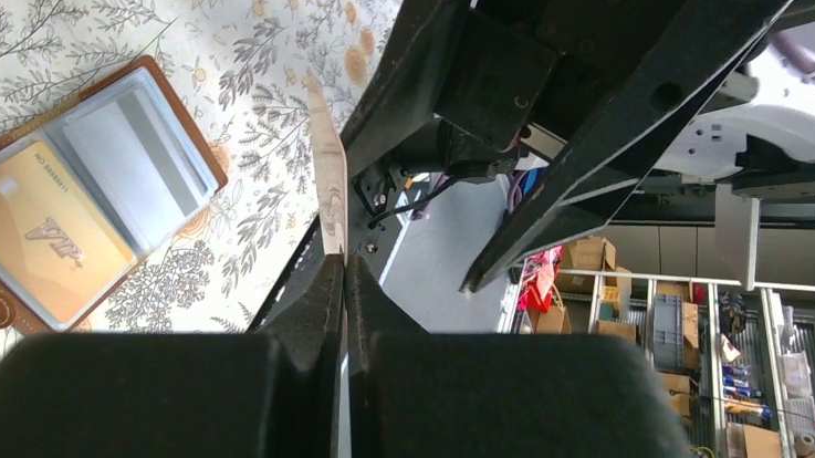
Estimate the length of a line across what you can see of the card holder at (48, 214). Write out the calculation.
True size ≈ 10.1 cm
Opposite edges: (15, 131), (108, 293)
Apparent size = sqrt((108 - 15)^2 + (293 - 131)^2) = 187 px
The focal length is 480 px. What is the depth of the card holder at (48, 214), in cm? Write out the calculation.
Distance = focal length * true size / apparent size = 480 * 10.1 / 187 = 25.9 cm
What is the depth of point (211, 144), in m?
0.352
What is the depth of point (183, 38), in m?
0.333
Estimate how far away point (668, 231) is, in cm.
485.2
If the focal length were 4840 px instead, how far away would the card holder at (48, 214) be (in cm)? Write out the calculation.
Distance = focal length * true size / apparent size = 4840 * 10.1 / 187 = 261.4 cm
